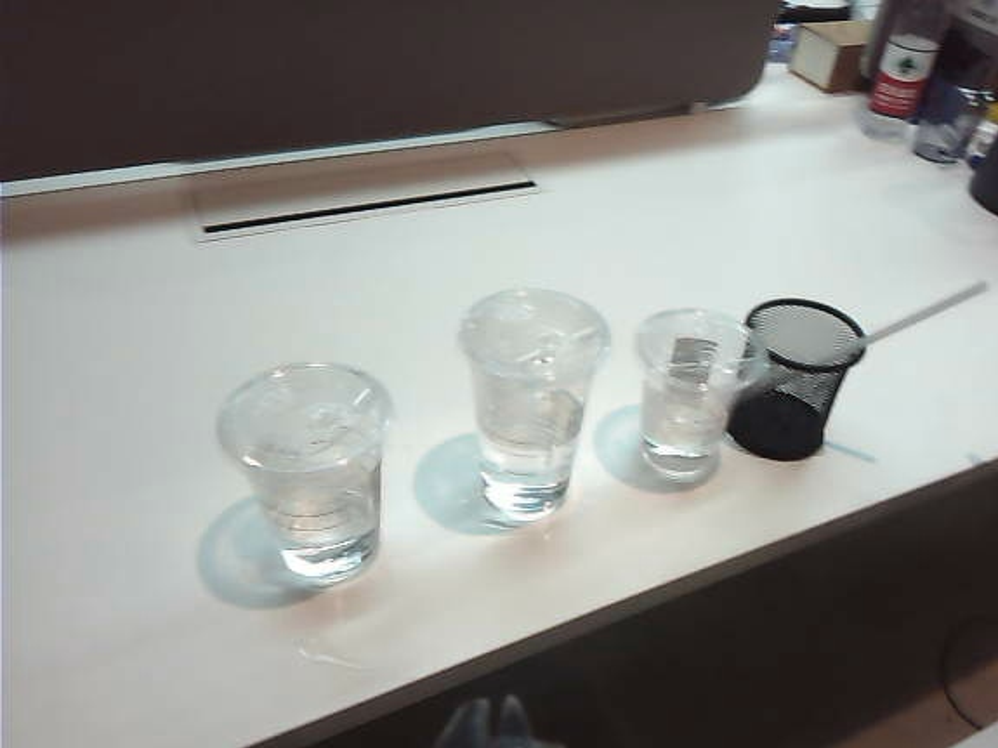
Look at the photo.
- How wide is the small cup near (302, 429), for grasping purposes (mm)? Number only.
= 83
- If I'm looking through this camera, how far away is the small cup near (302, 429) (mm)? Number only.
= 450
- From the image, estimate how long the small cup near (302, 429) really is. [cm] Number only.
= 13.7
